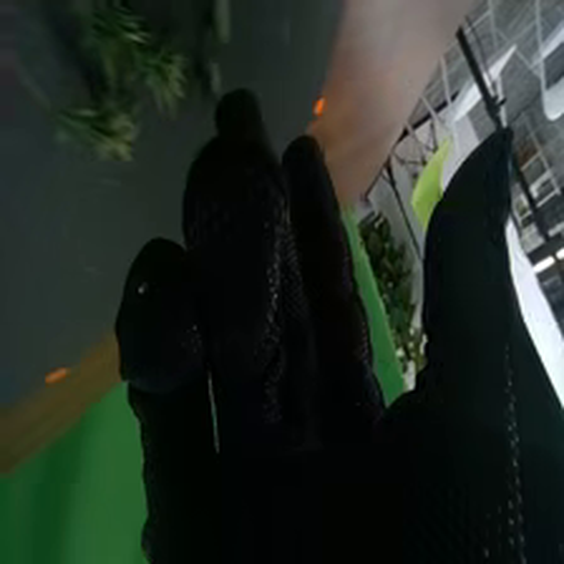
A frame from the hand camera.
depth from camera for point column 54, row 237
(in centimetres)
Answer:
19.8 cm.
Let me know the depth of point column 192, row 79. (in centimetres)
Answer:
18.7 cm.
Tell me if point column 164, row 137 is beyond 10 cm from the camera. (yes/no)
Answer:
Yes.
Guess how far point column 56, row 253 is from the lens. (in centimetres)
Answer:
20.7 cm.
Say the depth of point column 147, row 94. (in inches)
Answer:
6.8 in.
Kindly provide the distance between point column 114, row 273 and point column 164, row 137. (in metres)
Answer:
0.106 m.
